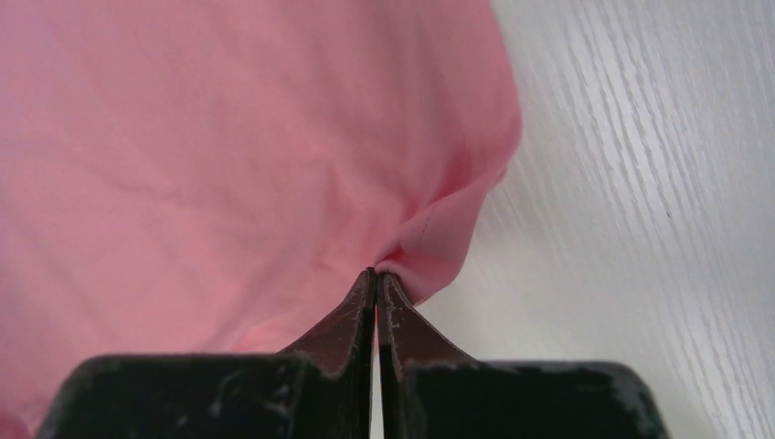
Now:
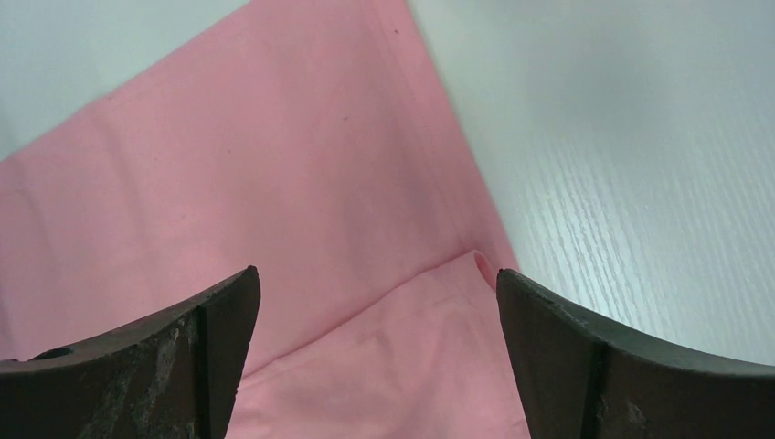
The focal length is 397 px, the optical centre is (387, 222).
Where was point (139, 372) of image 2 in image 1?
on the gripper
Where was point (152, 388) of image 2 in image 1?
on the gripper
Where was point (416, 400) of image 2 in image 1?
[366, 230]
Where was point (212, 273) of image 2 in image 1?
[93, 118]
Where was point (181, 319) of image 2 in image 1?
on the gripper
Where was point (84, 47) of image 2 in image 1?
out of view
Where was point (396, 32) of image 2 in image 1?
out of view
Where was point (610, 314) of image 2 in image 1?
[619, 58]
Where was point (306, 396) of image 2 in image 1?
[242, 248]
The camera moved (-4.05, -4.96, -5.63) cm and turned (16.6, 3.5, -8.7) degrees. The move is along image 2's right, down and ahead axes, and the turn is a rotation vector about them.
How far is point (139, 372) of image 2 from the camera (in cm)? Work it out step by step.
Same point in image 1: it moves with the camera, so can't triangulate
Depth by eye ≈ 7.5 cm
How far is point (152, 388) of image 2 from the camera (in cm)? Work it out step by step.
Same point in image 1: it moves with the camera, so can't triangulate
Depth by eye ≈ 7.9 cm
